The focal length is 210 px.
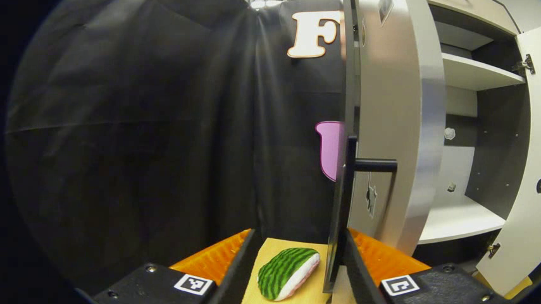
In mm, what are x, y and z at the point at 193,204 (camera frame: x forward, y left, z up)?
(648, 270, -206)

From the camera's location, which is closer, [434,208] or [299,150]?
[434,208]

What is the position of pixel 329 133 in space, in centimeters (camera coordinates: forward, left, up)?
(83.8, -25.5, 9.2)

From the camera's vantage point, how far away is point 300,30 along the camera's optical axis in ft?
2.73

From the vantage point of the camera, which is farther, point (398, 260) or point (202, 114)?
point (202, 114)

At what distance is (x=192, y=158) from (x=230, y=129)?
0.24 metres

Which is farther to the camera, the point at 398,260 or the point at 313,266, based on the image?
the point at 313,266

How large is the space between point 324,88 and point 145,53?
73.6cm

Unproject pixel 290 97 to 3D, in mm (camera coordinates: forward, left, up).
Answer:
(896, -89, 287)

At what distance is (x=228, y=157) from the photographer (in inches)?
32.26

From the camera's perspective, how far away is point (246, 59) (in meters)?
0.84

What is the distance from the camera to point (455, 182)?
0.46 metres

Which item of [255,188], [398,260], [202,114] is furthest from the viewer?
[255,188]

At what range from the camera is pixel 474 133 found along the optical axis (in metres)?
0.41

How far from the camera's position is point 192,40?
1.821 ft

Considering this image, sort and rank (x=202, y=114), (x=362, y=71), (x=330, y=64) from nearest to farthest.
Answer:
(x=362, y=71) < (x=202, y=114) < (x=330, y=64)

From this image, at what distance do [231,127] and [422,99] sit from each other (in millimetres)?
789

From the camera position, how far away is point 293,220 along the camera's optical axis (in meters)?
0.99

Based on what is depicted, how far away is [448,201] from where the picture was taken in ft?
1.51

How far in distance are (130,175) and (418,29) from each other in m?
0.60

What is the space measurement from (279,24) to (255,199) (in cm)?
103.5

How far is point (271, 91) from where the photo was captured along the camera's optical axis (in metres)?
0.92

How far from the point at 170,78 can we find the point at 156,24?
203mm
